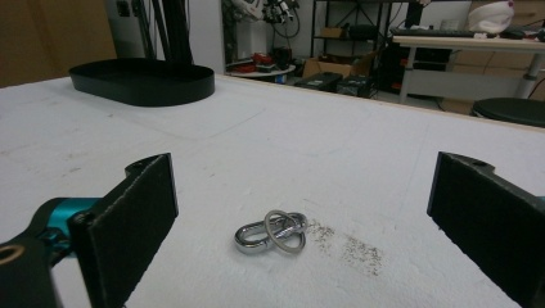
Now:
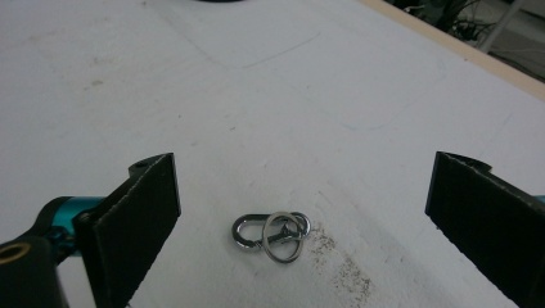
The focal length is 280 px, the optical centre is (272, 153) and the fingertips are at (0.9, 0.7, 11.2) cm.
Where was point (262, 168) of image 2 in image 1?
[249, 195]
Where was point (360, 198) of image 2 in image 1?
[340, 196]
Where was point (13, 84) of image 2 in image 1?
out of view
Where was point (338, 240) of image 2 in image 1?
[335, 227]
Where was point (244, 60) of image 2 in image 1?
[209, 133]
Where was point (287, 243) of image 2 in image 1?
[291, 237]
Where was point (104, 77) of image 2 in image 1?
[81, 165]
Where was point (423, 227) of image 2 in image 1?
[402, 202]
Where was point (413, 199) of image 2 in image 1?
[384, 187]
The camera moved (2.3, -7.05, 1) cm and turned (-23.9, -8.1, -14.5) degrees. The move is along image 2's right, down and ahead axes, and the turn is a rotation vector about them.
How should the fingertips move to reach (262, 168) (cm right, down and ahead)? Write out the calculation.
In image 1: (249, 195)
Lens distortion: small
Without the rotation = (249, 195) rotated by (23.9, 8.1, 14.5) degrees = (294, 75)
Parallax in y = 75 - 168 = -93 px
Pixels from centre = 75 - 153 = -78 px
Depth = (focal length · move down - pixels from centre · move ahead) / parallax = (280 · (-7.05) - (-78) · 1) / (-93) = (-1974 - (-78)) / (-93) = -1896 / (-93) = 20.4 cm
Right of the camera = (x - centre x) · depth / focal length = (262 - 272) · 20.4 / 280 = -0.7 cm
Down from the camera = (y - centre y) · depth / focal length = (168 - 153) · 20.4 / 280 = 1.1 cm
From the fingertips = (right, down, depth) - fingertips = (-0.7, 1.1, 20.4) - (0.9, 0.7, 11.2) = (-1.6, 0.4, 9.2) cm
Is that point where the fingertips would close? no
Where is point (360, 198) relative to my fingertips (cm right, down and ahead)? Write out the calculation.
In image 1: (340, 196)
Lens distortion: small
Without the rotation = (340, 196) rotated by (23.9, 8.1, 14.5) degrees = (386, 100)
Parallax in y = 100 - 198 = -98 px
Pixels from centre = 100 - 153 = -53 px
Depth = (focal length · move down - pixels from centre · move ahead) / parallax = (280 · (-7.05) - (-53) · 1) / (-98) = (-1974 - (-53)) / (-98) = -1921 / (-98) = 19.6 cm
Right of the camera = (x - centre x) · depth / focal length = (360 - 272) · 19.6 / 280 = 6.2 cm
Down from the camera = (y - centre y) · depth / focal length = (198 - 153) · 19.6 / 280 = 3.2 cm
From the fingertips = (right, down, depth) - fingertips = (6.2, 3.2, 19.6) - (0.9, 0.7, 11.2) = (5.3, 2.5, 8.4) cm
Is that point where the fingertips would close? no
